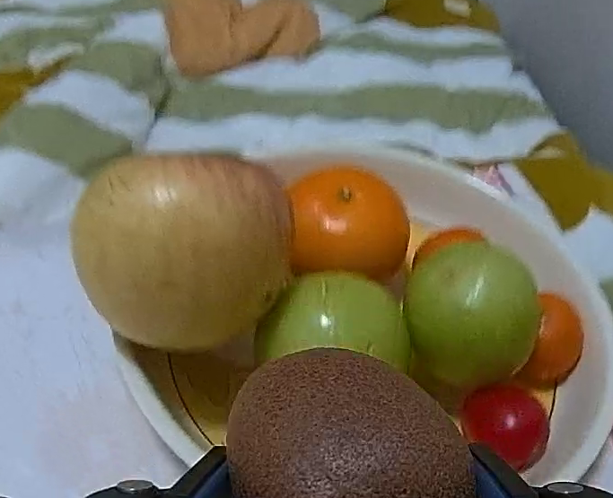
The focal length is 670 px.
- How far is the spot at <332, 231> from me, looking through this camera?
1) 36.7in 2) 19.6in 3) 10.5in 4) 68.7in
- 3
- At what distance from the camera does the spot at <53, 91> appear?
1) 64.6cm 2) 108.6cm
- 1
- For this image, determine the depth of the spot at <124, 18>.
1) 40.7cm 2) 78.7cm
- 2
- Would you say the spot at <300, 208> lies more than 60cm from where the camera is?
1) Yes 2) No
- 2
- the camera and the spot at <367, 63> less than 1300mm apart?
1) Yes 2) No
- 1
